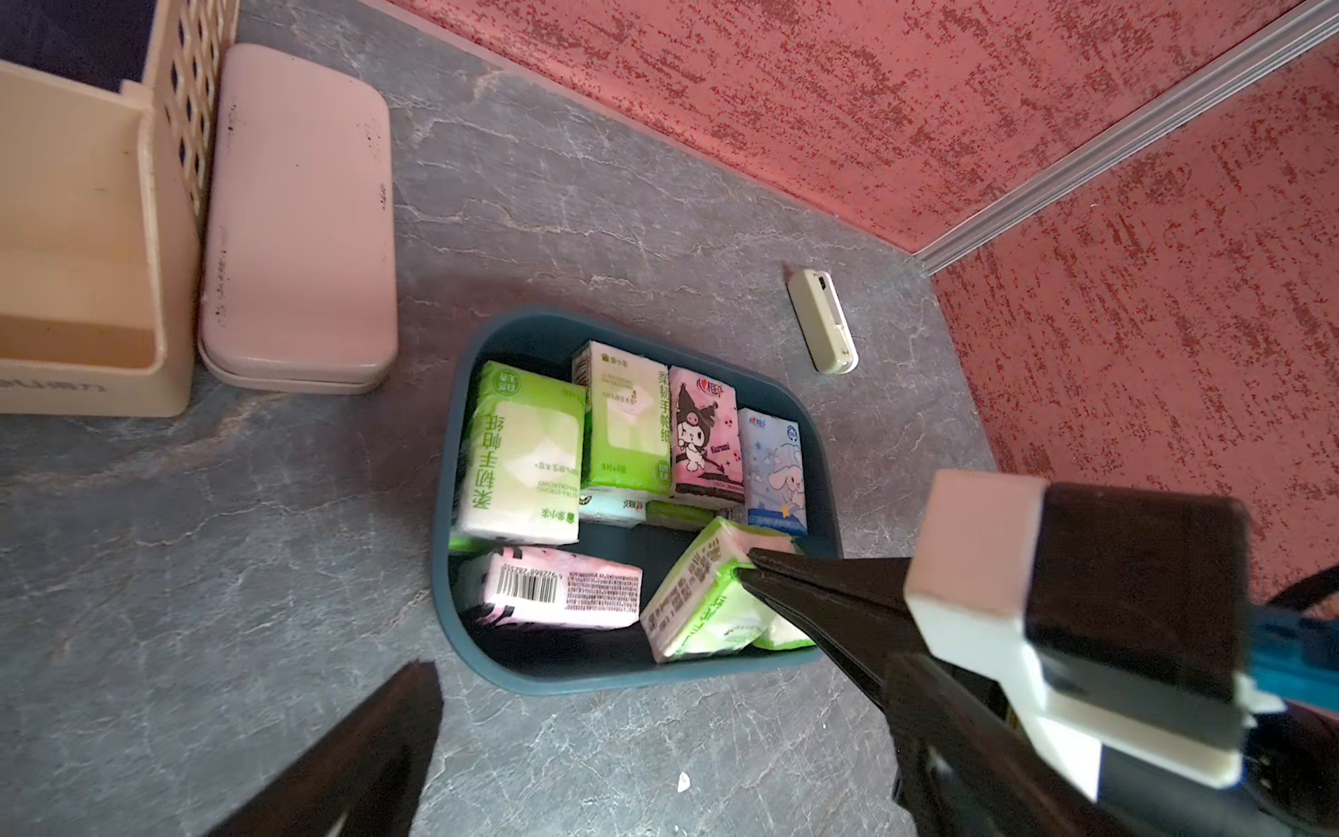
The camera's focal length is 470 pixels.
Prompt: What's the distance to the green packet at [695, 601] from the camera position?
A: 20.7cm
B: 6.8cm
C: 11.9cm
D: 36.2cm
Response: A

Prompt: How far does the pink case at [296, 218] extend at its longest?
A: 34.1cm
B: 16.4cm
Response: B

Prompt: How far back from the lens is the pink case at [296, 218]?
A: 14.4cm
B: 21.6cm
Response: B

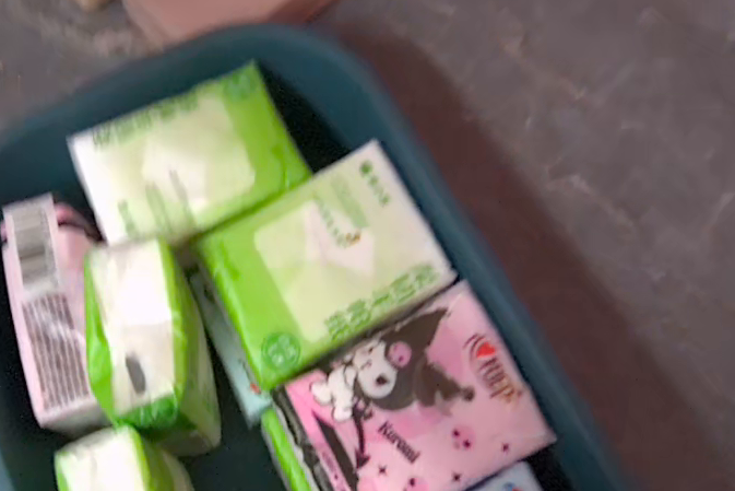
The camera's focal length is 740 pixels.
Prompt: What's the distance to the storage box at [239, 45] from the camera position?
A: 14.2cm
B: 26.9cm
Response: B

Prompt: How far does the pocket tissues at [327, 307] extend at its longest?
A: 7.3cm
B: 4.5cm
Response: A

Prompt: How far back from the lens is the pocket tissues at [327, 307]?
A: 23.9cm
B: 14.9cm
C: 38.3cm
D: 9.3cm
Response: A

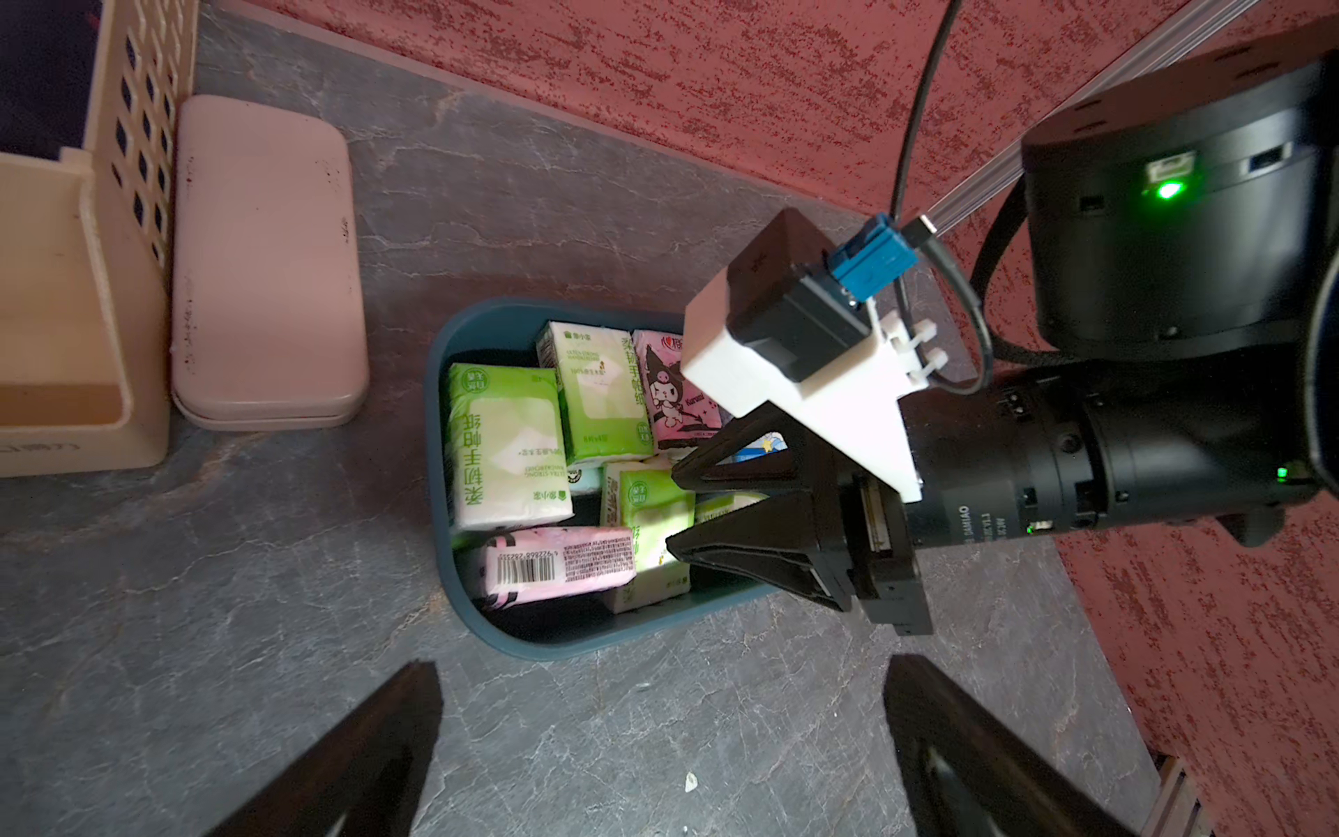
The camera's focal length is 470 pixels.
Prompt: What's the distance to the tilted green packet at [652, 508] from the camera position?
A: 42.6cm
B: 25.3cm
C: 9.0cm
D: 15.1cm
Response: B

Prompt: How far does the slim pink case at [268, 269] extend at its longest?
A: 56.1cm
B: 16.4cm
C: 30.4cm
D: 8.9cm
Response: B

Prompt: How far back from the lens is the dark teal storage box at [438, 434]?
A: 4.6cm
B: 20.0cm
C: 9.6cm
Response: B

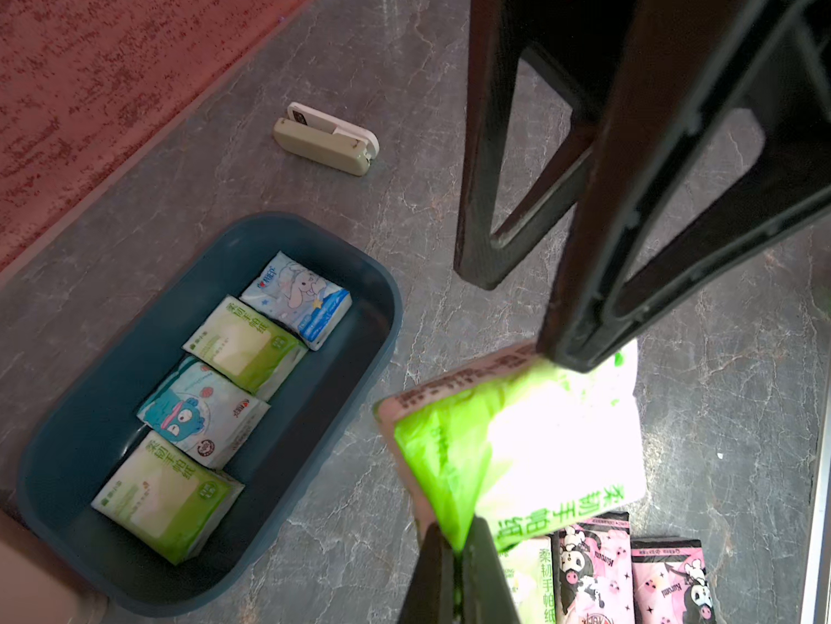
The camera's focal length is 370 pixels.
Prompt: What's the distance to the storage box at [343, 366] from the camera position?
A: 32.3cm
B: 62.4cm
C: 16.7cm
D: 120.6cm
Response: A

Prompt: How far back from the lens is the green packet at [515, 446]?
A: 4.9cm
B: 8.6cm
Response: B

